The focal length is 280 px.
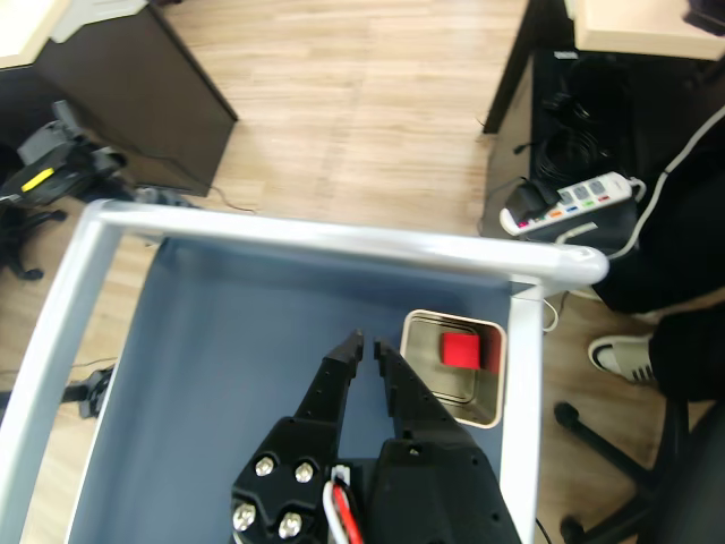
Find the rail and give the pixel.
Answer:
[341,237]

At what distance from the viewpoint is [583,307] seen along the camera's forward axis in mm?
893

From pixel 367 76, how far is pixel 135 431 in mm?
1391

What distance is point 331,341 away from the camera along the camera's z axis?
1.064 ft

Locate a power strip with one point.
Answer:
(583, 202)

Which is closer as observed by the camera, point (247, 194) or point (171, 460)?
point (171, 460)

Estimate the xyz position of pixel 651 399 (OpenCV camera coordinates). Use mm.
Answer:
(863, 370, 794)

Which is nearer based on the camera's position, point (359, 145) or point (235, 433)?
point (235, 433)

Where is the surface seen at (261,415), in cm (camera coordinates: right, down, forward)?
(-10.6, 16.3, 31.7)

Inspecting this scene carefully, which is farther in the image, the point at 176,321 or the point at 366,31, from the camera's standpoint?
the point at 366,31

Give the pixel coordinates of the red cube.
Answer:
[459, 348]

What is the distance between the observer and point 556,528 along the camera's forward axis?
0.760 meters

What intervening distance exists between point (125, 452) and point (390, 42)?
1.586 m

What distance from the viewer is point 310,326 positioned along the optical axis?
0.332 meters

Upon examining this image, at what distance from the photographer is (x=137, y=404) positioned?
331 millimetres

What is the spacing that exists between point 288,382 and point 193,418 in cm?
11.9

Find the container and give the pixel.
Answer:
[436, 382]

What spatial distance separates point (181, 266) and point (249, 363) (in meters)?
0.165

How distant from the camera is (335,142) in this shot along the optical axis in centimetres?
114.5

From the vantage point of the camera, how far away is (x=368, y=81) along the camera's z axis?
119.7 cm

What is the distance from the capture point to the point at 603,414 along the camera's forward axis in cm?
81.1
